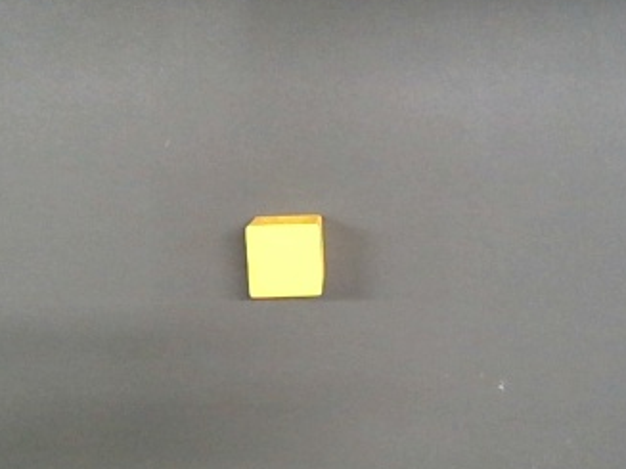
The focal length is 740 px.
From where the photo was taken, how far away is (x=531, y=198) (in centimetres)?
54.1

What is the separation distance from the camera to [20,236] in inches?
21.97

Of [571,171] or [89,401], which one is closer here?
[571,171]

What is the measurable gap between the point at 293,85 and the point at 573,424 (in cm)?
33.0

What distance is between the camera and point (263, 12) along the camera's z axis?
53.1cm

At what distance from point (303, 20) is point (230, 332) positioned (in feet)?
0.773

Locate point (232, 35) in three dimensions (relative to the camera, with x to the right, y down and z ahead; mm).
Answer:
(-58, -143, 534)

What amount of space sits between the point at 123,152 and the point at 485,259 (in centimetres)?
27.8

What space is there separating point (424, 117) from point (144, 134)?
204 millimetres

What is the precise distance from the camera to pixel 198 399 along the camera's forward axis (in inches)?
22.43

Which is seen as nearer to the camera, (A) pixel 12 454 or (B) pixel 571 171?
(B) pixel 571 171

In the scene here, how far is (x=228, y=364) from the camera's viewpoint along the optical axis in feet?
1.854

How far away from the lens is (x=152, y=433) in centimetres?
57.5

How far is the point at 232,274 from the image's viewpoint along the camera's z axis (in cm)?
55.6

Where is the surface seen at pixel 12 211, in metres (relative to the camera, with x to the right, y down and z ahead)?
(-0.227, -0.017, 0.556)

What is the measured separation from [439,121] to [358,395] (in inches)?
8.40

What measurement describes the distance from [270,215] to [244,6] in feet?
0.494

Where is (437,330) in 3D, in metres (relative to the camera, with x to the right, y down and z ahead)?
(0.093, 0.072, 0.556)

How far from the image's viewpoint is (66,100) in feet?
1.784

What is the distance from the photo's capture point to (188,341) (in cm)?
56.4
